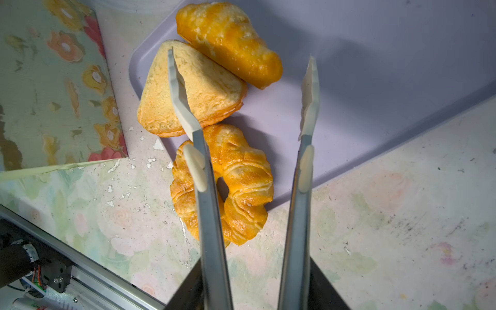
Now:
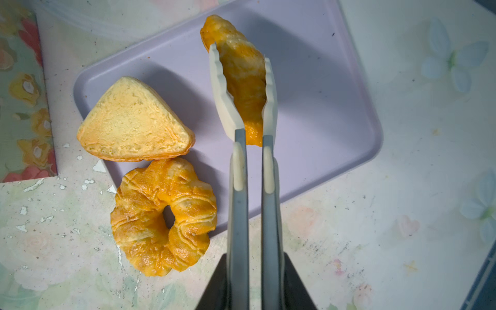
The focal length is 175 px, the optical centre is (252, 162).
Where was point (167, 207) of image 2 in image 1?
[220, 178]
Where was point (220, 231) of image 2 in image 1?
[277, 204]
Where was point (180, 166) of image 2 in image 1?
[228, 131]
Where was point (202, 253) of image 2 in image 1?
[260, 226]
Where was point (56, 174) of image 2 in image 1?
[127, 155]
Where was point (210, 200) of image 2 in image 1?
[264, 166]
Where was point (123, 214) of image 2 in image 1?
[180, 186]
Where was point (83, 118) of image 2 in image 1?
[139, 99]
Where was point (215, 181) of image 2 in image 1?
[268, 147]
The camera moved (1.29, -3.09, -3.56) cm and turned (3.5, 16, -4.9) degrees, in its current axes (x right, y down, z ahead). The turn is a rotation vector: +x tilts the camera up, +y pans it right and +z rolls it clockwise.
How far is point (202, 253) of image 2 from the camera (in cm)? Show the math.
Match in image 1: (260, 226)
Lens distortion: small, but non-square pixels can throw off triangulation
Depth by eye ≈ 22.7 cm
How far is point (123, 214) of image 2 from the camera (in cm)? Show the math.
Match in image 1: (180, 186)
Lens distortion: small
With the camera's turn undone = (180, 186) rotated by (-3.5, -16, 4.9) degrees = (109, 193)
Disparity in y = 193 - 214 = -21 px
Pixels from centre = 193 - 162 = 31 px
Depth = (focal length * move down - pixels from centre * move ahead) / disparity = (175 * (-3.09) - 31 * (-3.56)) / (-21) = (-540.75 - (-110.36)) / (-21) = -430.39 / (-21) = 20.5 cm
